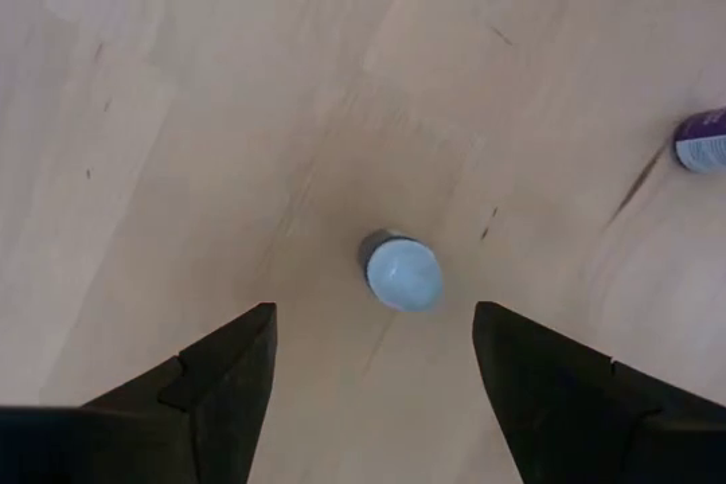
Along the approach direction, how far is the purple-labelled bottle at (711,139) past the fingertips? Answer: Around 3.4 cm to go.
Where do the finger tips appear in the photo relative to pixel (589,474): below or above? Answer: The finger tips appear above pixel (589,474) in the photo.
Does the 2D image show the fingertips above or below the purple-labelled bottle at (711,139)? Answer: In the 2D image, the fingertips are below the purple-labelled bottle at (711,139).
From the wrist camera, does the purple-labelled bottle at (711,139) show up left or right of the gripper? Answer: The answer is right.
